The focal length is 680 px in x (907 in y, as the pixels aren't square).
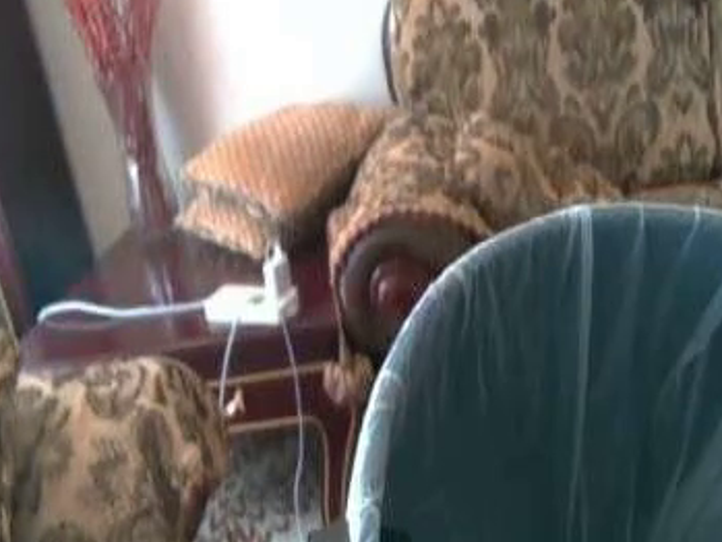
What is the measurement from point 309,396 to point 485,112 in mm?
731

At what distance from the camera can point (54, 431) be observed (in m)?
0.881

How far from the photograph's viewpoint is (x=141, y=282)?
1.794m

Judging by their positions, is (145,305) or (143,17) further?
(143,17)

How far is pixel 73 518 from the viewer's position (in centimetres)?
83.5

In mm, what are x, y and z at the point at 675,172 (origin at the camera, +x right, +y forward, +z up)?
(775, 1727, 181)

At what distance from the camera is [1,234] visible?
6.294 ft

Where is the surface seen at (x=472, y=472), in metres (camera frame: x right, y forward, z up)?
(0.039, 0.240, -0.054)

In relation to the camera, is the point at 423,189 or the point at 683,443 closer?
the point at 683,443

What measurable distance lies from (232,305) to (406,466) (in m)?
1.307

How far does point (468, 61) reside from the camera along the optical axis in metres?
1.759

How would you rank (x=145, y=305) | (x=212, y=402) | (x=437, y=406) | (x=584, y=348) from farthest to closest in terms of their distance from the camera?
(x=145, y=305) > (x=212, y=402) > (x=584, y=348) > (x=437, y=406)

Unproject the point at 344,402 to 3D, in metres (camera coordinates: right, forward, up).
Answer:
(-0.036, 1.350, -0.198)

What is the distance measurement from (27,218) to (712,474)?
83.92 inches

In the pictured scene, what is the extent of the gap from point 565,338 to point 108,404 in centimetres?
78.1

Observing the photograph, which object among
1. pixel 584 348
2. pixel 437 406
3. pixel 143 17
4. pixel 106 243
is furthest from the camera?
pixel 106 243

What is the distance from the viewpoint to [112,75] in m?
1.960

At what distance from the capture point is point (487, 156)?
4.649 ft

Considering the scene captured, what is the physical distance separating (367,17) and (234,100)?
0.468 m

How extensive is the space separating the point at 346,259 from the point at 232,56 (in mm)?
1054

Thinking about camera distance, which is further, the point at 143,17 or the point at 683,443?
the point at 143,17

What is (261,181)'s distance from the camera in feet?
5.521

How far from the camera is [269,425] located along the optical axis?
59.85 inches
